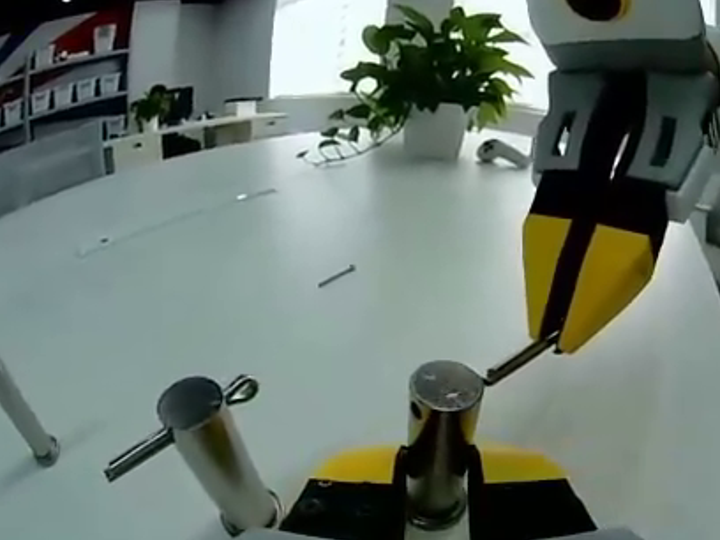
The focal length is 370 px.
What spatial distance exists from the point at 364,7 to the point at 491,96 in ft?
9.409

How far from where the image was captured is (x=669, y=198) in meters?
0.096

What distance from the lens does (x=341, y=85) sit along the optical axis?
3226mm

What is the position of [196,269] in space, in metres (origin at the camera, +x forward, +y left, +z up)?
(0.301, 0.141, 0.002)

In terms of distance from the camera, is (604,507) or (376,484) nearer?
(376,484)

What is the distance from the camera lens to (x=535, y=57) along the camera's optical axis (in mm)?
1943

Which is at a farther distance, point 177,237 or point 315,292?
point 177,237

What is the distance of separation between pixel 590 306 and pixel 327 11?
3932mm

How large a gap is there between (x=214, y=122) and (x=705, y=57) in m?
3.472

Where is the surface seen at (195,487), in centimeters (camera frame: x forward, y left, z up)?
(12.3, 7.2, -8.6)

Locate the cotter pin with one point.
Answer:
[516,360]

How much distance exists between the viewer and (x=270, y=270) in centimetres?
29.6

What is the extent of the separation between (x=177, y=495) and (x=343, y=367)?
0.108m

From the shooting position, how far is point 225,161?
793 millimetres

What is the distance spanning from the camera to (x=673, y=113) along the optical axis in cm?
9.9

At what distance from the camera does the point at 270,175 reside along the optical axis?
623mm

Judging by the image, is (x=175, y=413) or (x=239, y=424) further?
(x=239, y=424)

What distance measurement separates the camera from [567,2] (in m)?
0.104
